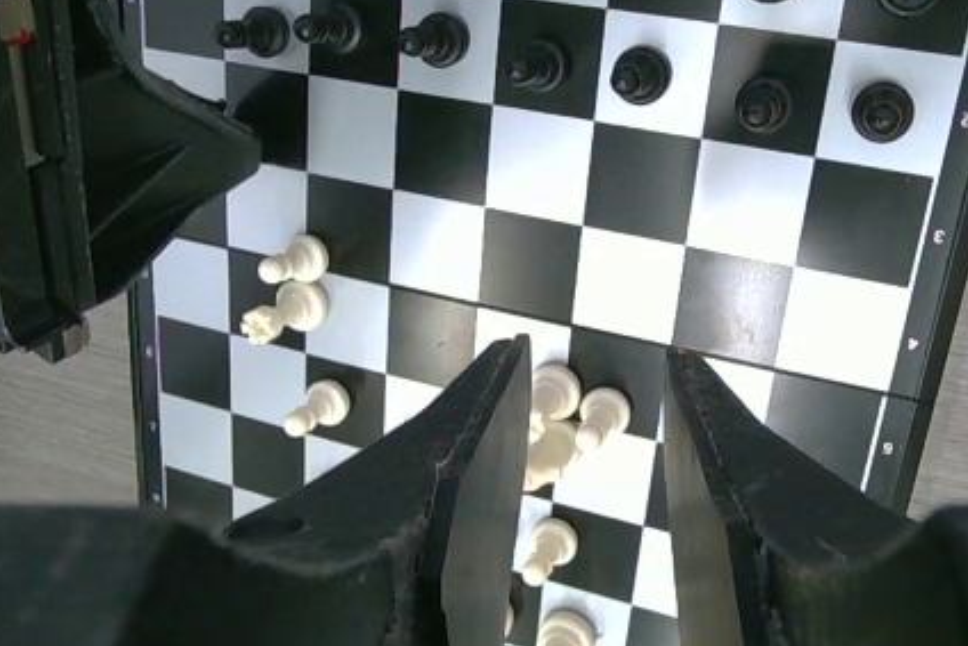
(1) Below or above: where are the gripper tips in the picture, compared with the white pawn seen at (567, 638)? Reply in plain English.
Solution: The gripper tips appear above the white pawn seen at (567, 638) in the picture.
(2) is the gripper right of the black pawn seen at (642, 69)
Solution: nope
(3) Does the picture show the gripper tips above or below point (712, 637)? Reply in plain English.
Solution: In the picture, the gripper tips are above point (712, 637).
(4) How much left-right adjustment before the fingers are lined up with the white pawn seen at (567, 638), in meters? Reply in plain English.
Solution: The arm's lateral step to align the jaws with the white pawn seen at (567, 638) is 0.01 meters to the left.
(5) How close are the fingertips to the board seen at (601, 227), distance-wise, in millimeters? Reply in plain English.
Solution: The Euclidean distance from the gripper fingertips to the board seen at (601, 227) is 120 millimeters.
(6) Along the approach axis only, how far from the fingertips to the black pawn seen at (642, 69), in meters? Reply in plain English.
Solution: In the gripper's forward direction, the gap from the tips to the black pawn seen at (642, 69) measures 0.11 meters.
